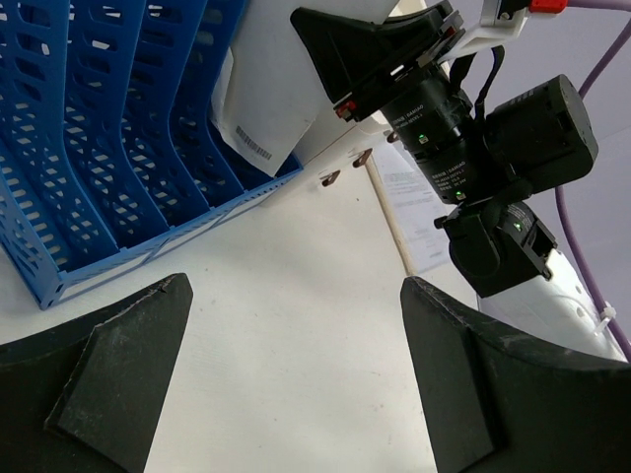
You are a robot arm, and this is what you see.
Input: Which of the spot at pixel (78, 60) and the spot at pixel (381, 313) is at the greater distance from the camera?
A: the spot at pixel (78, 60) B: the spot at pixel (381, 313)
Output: B
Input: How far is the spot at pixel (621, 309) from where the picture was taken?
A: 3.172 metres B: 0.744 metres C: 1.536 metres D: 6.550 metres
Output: B
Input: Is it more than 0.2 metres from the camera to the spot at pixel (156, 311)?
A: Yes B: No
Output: B
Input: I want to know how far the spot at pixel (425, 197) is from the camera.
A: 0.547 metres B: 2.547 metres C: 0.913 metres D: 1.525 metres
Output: C
